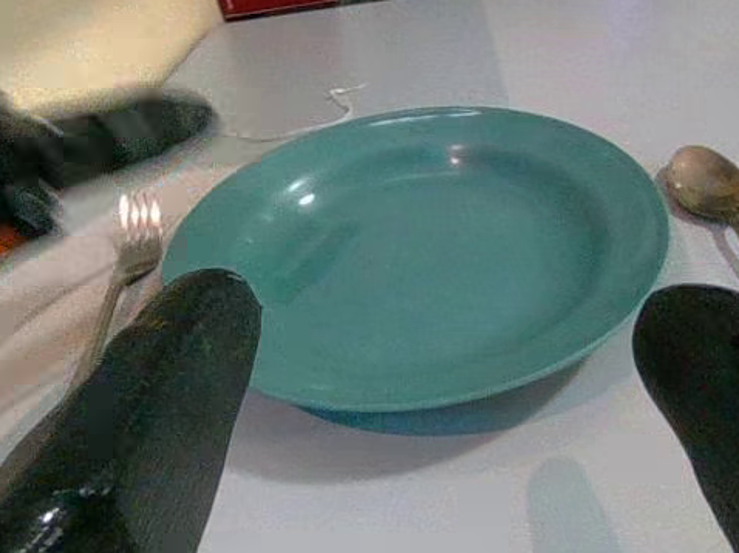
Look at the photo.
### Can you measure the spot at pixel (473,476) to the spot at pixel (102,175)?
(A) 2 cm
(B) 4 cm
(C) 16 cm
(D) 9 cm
C

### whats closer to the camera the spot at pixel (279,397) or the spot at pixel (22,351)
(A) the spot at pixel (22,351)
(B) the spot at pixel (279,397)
B

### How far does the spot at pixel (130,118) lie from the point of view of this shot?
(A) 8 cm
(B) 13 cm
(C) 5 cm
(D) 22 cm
D

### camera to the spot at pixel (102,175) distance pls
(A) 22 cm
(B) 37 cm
A

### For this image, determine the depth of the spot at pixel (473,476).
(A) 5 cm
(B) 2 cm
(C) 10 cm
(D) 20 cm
D

